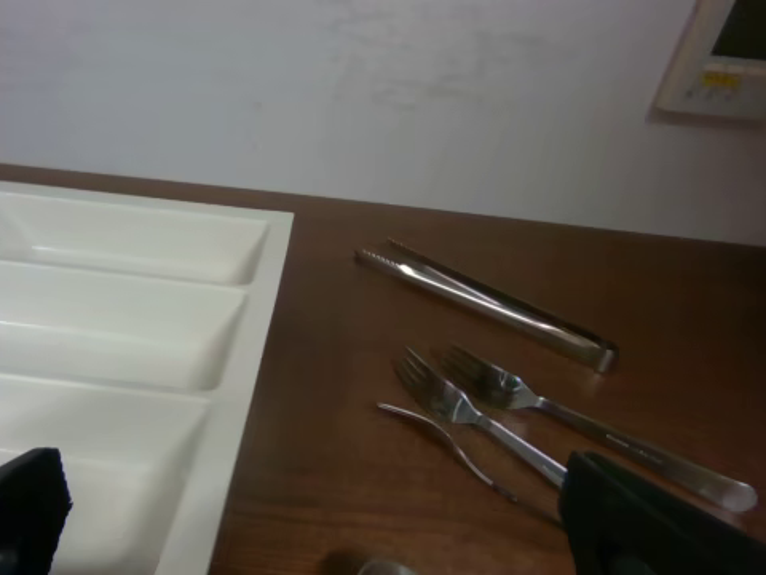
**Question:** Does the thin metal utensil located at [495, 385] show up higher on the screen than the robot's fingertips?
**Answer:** Yes

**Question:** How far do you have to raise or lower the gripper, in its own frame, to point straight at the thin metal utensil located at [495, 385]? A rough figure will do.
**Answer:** 13 centimeters down

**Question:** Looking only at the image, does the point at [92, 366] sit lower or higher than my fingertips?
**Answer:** Higher

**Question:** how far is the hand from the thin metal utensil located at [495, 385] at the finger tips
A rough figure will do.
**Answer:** 28 centimeters

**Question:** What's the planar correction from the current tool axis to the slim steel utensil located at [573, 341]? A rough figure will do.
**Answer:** 20 centimeters to the right, 13 centimeters down

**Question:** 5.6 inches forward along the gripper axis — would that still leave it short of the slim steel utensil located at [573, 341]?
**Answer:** Yes

